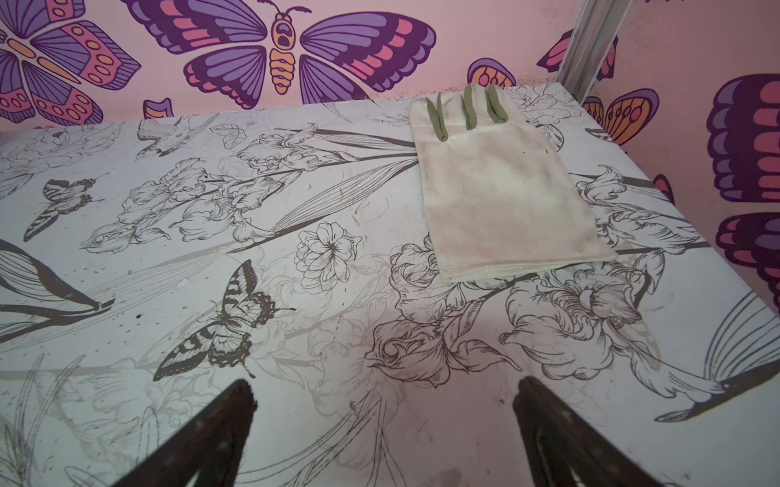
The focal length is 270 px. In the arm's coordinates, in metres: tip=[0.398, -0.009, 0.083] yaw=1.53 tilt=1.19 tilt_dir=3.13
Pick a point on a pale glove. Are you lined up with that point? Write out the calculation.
Pale glove: at (498, 189)
Going straight down, the gripper lands at: (394, 434)
Error right in the image ≈ 0.097 m
Error up in the image ≈ 0.171 m
Image right, in the arm's axes = (cos(yaw), sin(yaw)) = (cos(1.53), sin(1.53)) = (0.041, 0.999)
Image up, in the arm's axes = (-sin(yaw), cos(yaw)) = (-0.999, 0.041)
Move = error right × image right + error up × image up = 0.097 × (0.041, 0.999) + 0.171 × (-0.999, 0.041) = (-0.167, 0.104) m
Target = tip + move = (0.398, -0.009) + (-0.167, 0.104) = (0.231, 0.095) m
Distance to move = √((-0.167)² + 0.104²) = 0.197 m
Lined up (within 0.02 m)? 0.197 ≥ 0.02, so no
